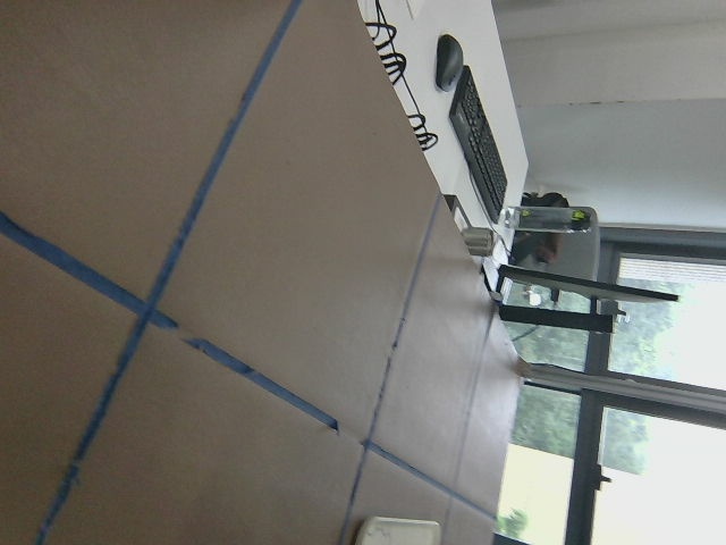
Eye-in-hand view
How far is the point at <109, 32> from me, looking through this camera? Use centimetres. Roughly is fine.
33cm.
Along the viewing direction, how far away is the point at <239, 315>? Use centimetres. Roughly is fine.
46cm from the camera.
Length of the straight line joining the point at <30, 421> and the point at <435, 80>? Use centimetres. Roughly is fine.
They're about 90cm apart.
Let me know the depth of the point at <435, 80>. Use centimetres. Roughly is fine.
101cm from the camera.
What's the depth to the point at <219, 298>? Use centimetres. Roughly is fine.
Close to 44cm.
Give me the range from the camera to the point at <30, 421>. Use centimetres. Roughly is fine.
31cm, roughly.
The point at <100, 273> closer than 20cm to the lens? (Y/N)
N
